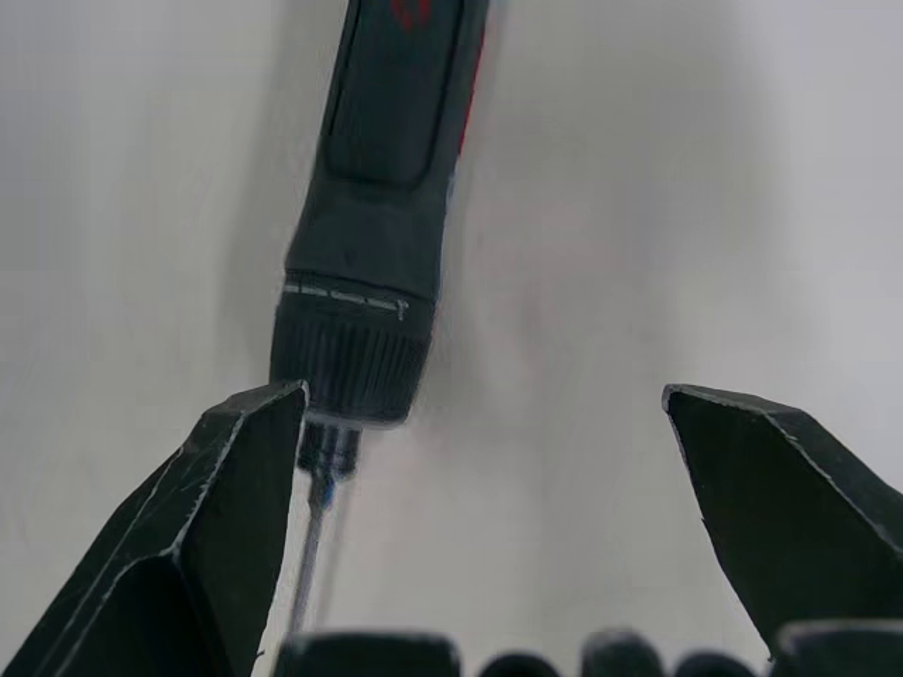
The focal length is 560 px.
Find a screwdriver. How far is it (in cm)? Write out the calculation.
Position in the image: (356, 310)
Endpoints: (282, 296), (432, 323)
Apparent size = √((432 - 282)² + (323 - 296)²) = 152 px
Real size ≈ 3.4 cm
Depth = focal length · real size / apparent size = 560 · 3.4 / 152 = 12.5 cm
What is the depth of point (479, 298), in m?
0.147
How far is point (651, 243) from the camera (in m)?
0.144
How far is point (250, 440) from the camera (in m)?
0.074
